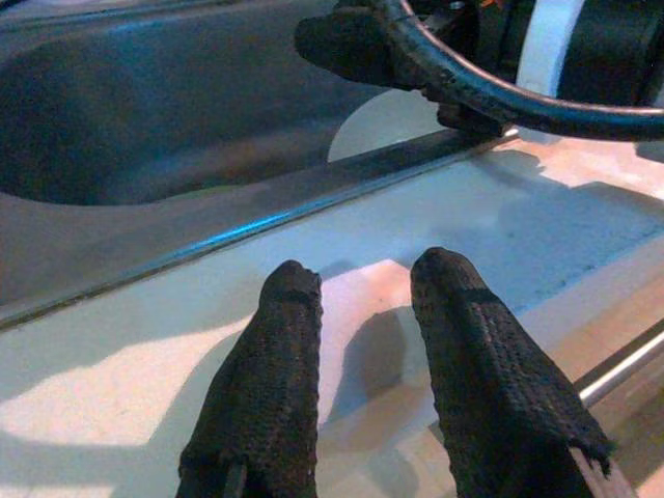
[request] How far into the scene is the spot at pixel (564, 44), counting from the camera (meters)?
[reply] 0.109 m.
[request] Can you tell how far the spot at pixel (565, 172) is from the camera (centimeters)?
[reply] 16.6 cm.
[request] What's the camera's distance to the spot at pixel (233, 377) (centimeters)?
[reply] 6.4 cm.
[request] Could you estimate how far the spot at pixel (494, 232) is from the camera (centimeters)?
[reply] 14.2 cm.
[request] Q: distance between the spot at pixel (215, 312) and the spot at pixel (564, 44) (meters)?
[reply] 0.116 m.
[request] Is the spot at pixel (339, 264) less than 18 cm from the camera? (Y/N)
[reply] Y.
